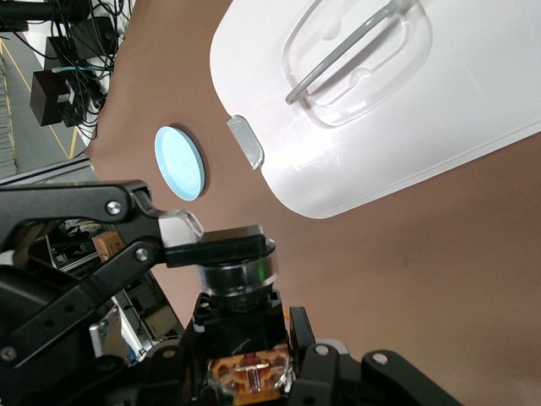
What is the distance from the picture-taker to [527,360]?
1.362 ft

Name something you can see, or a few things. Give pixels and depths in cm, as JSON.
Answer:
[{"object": "orange switch", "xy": [252, 375], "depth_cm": 13.4}]

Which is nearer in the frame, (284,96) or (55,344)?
(55,344)

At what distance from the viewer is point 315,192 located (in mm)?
343

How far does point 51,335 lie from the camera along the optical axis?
0.113 metres

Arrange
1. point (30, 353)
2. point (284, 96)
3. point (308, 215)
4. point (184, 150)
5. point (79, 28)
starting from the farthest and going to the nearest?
point (79, 28) → point (184, 150) → point (308, 215) → point (284, 96) → point (30, 353)

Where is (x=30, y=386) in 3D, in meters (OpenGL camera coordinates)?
(-0.087, -0.065, -0.116)

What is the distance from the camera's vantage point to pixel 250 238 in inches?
5.03

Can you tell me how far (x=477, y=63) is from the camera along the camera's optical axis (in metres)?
0.210

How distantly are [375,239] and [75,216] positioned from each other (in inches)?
17.81

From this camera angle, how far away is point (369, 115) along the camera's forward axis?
0.273 metres

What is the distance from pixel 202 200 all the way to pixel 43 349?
27.69 inches

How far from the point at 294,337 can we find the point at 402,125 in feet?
0.638

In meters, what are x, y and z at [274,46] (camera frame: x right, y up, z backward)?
(0.002, 0.151, -0.311)

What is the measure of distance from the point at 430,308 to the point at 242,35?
1.466 ft

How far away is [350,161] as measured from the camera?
0.993ft

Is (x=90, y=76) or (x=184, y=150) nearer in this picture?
(x=184, y=150)

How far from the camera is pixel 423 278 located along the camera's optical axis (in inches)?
18.58
